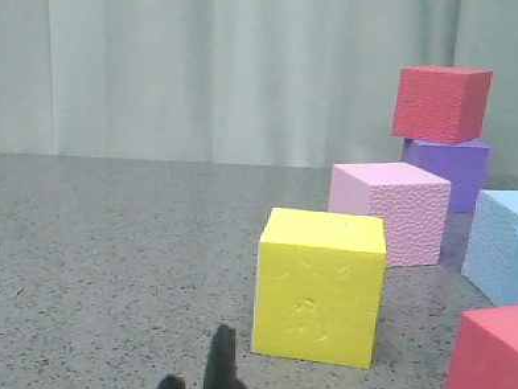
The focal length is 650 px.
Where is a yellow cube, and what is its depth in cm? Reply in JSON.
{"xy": [320, 259], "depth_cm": 30.7}
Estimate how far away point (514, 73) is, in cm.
69.4
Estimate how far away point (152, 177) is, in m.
0.676
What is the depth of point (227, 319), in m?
0.367
